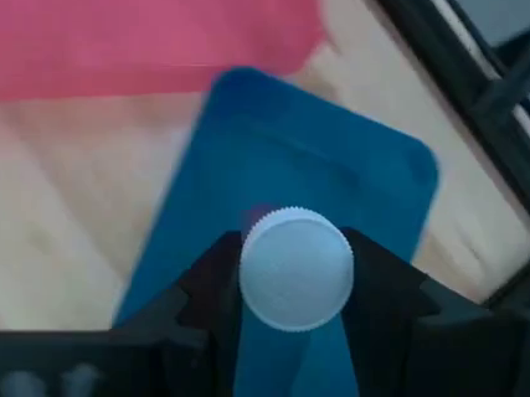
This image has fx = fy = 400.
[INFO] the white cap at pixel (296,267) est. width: 2.3 cm
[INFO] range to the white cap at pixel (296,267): 8.3 cm
